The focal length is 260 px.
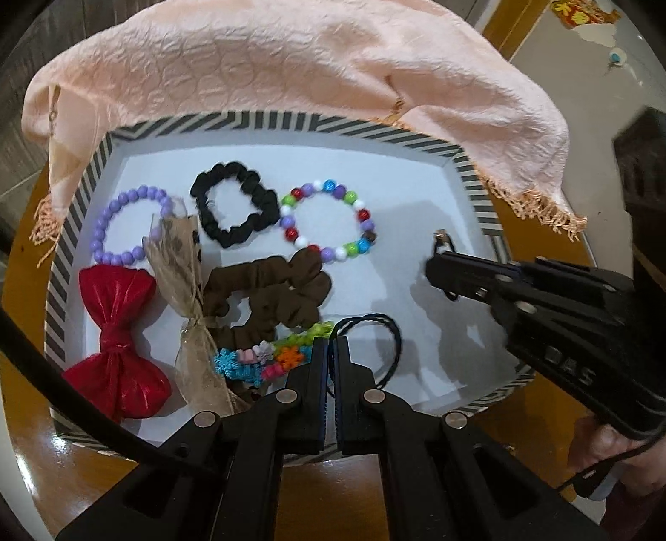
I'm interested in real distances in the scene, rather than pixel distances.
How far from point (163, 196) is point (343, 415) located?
18.1cm

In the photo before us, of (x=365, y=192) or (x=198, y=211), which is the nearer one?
(x=198, y=211)

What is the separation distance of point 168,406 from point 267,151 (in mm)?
200

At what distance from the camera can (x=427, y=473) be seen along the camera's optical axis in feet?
0.147

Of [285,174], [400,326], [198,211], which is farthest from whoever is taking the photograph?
[285,174]

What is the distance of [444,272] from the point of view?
0.132m

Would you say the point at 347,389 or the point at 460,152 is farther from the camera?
the point at 460,152

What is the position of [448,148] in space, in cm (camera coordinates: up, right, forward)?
(12.2, 11.5, 22.2)

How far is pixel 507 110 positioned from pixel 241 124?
0.274 meters

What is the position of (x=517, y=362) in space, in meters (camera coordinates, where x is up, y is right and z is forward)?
(-0.073, 0.150, 0.164)

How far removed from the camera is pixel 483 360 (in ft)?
0.587

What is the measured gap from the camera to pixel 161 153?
17.3 centimetres

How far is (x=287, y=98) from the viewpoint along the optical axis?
0.716 feet

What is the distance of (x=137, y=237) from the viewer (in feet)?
0.479

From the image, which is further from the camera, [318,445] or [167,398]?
[167,398]

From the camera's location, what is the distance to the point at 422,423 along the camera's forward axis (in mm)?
66

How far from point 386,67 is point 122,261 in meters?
0.294

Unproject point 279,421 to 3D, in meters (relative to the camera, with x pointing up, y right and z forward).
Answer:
(-0.045, -0.016, 0.068)

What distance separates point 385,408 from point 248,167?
0.618 ft

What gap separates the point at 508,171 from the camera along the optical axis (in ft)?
0.876

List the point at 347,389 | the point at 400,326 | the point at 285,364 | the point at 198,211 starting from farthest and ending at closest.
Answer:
the point at 400,326, the point at 198,211, the point at 285,364, the point at 347,389

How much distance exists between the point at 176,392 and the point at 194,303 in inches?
2.32

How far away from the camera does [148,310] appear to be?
0.436 ft
